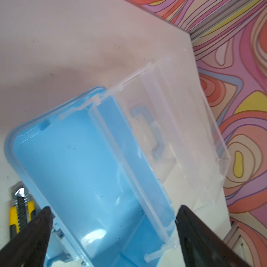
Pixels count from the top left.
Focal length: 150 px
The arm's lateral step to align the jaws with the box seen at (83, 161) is 5.0 centimetres left.
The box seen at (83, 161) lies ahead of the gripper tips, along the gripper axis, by 15.0 centimetres.
